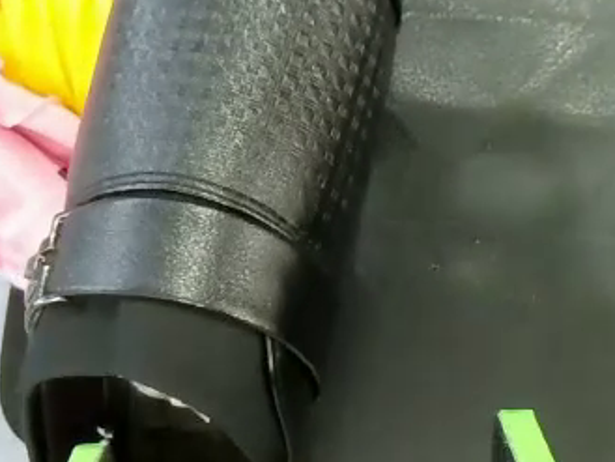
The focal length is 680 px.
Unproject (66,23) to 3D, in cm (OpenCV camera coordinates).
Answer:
(-20.4, -17.8, 53.4)

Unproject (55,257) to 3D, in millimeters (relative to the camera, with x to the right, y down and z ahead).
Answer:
(-57, 6, 147)

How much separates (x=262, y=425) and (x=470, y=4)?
0.135 metres

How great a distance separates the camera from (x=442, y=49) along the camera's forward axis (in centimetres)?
19.6

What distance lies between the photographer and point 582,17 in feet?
0.604

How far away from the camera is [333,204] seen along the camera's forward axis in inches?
6.02

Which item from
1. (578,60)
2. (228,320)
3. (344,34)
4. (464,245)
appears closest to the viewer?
(228,320)

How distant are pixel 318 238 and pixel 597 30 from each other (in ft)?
0.360

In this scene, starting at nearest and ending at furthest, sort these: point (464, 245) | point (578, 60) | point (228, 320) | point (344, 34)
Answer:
point (228, 320), point (344, 34), point (578, 60), point (464, 245)

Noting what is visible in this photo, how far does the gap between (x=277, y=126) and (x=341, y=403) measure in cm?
11.9

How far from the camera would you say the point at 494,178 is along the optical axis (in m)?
0.201

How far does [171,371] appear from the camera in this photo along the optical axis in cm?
12.5

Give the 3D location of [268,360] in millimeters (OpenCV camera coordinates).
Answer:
(-8, 26, 135)

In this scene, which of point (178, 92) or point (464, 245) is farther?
point (464, 245)

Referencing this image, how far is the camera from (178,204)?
0.449ft

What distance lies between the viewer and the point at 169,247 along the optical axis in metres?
0.133

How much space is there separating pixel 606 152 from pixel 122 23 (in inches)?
5.59

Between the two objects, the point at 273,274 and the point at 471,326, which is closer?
the point at 273,274

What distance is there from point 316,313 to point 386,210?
2.81 inches

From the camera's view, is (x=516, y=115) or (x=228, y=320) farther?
(x=516, y=115)

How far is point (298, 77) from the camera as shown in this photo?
15.0 cm

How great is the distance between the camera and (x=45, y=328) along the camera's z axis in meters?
0.139

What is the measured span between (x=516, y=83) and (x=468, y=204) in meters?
0.040
